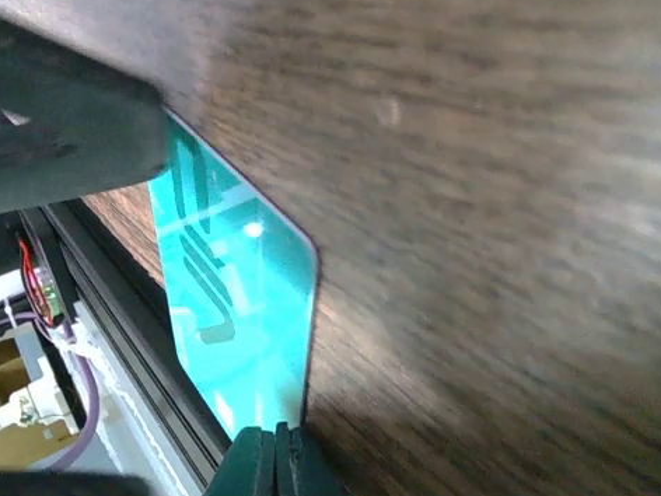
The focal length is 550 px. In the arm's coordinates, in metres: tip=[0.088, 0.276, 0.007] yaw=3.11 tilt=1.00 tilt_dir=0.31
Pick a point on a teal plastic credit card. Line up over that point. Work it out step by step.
Teal plastic credit card: at (240, 265)
Spot straight below the gripper: (280, 451)
Offset right in the picture: about -0.018 m
Offset up in the picture: about 0.029 m
Picture right, in the arm's axes = (cos(yaw), sin(yaw)) = (cos(3.11), sin(3.11)) = (-1.000, 0.032)
Picture up, in the arm's axes = (-sin(yaw), cos(yaw)) = (-0.032, -1.000)
Move = offset right * picture right + offset up * picture up = -0.018 * (-1.000, 0.032) + 0.029 * (-0.032, -1.000) = (0.017, -0.030) m
Goal = tip + move = (0.088, 0.276) + (0.017, -0.030) = (0.105, 0.246) m
Distance to move = sqrt(0.017^2 + (-0.030)^2) = 0.034 m
Lined up already (within 0.02 m)? 0.034 >= 0.02, so no
